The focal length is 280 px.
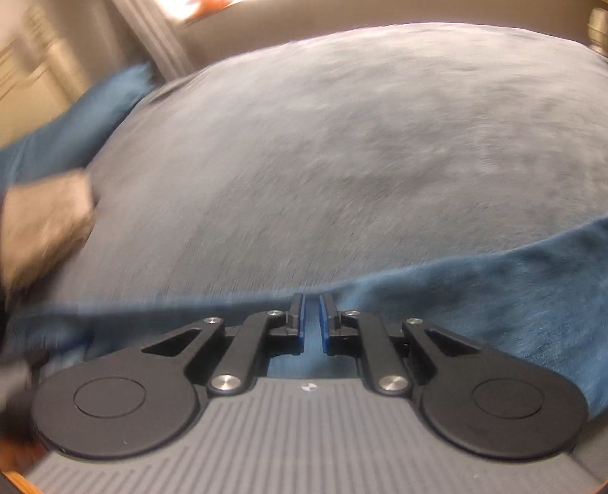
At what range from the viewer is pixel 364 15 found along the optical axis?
101.2cm

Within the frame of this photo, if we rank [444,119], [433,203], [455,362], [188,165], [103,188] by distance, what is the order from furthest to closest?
[103,188] → [188,165] → [444,119] → [433,203] → [455,362]

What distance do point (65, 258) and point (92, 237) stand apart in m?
0.09

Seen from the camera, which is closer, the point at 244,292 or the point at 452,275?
the point at 452,275

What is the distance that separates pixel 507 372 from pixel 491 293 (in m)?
0.12

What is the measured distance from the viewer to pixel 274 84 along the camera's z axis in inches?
18.02

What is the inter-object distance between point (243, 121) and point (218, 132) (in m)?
0.04

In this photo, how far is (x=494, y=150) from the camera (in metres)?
0.22

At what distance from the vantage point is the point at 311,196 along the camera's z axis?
262 millimetres

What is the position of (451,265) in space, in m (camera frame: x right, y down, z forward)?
(0.091, 0.020, 0.164)

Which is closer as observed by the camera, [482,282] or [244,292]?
[482,282]

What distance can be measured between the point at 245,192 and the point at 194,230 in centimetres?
6.7

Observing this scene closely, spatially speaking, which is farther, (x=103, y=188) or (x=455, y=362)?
(x=103, y=188)

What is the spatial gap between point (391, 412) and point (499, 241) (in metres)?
0.17

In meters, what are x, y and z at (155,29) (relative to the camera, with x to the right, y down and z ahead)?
(-0.792, -1.075, 1.048)

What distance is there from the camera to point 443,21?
2.949 feet

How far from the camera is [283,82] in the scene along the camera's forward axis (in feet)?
1.48

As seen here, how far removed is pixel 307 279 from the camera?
211 millimetres

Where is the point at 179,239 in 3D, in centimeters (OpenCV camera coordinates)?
(-13.6, 0.6, 28.5)

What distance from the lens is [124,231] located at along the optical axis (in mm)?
338

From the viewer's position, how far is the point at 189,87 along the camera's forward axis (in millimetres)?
660

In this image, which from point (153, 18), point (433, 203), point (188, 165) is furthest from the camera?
point (153, 18)

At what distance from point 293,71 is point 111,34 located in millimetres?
1435
